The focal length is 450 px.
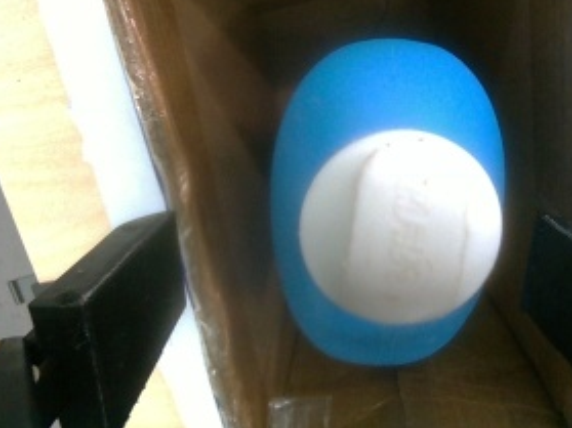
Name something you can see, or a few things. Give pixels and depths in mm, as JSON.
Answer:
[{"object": "box", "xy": [183, 183], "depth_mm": 109}]

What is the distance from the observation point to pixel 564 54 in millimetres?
98

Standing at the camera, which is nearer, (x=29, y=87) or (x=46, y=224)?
(x=29, y=87)

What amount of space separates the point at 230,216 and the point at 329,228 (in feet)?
0.236

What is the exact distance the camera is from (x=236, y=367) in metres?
0.122

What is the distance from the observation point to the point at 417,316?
0.073 m

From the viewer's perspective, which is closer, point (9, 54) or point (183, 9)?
point (183, 9)

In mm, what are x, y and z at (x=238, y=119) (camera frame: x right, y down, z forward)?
(-17, -35, 167)

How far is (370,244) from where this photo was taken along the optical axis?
2.67 inches

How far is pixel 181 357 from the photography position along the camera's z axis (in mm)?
320

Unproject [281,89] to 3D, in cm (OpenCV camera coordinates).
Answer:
(-0.2, -7.1, 25.5)

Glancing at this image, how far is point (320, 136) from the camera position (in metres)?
0.089

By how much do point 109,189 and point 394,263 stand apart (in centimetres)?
26.9

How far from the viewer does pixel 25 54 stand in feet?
0.964

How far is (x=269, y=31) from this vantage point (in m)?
0.248

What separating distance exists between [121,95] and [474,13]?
210 millimetres

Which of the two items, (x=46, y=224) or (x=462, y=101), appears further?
(x=46, y=224)
